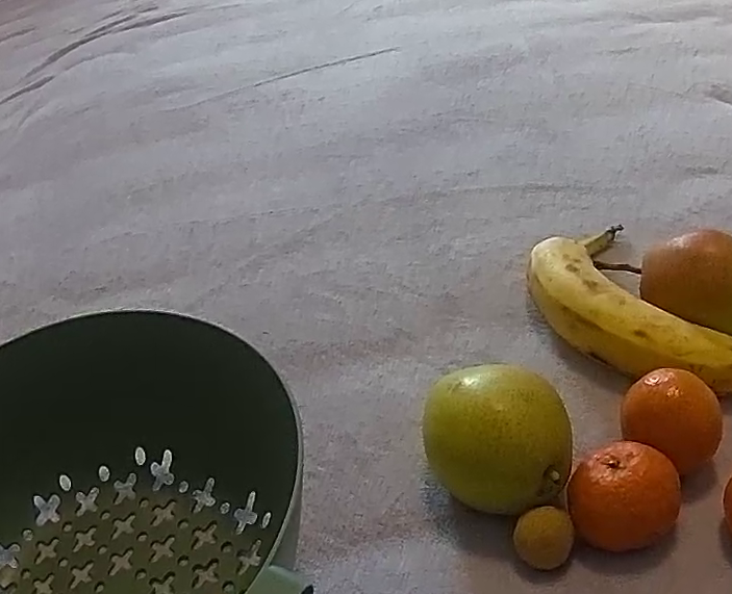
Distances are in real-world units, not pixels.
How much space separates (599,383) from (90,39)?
3.033ft

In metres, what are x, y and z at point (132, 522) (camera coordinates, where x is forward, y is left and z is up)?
(0.340, 0.110, -0.101)

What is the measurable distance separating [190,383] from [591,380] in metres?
0.191

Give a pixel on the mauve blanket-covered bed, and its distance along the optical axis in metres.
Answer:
(446, 91), 0.663 metres

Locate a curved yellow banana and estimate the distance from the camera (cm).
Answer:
[639,319], 35.2 cm

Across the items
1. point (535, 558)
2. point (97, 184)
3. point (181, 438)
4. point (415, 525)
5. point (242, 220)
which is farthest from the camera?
point (97, 184)

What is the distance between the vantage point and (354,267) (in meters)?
0.467

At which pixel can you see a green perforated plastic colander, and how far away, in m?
(70, 496), 0.351 m

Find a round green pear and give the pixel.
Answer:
(499,437)

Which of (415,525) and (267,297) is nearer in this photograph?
(415,525)

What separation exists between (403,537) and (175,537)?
103 millimetres

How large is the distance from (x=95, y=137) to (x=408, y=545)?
21.79 inches

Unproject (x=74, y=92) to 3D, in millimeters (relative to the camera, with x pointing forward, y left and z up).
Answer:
(841, 338, 247)

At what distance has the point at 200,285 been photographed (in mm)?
478

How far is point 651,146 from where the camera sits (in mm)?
541

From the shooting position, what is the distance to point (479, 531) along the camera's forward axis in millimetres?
312

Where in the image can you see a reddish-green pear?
(707, 282)

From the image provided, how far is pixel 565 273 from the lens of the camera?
1.270 feet

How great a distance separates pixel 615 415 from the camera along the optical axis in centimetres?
34.8

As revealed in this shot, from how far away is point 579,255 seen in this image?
1.323 ft

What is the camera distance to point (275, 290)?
0.462m

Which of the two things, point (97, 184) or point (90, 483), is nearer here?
point (90, 483)
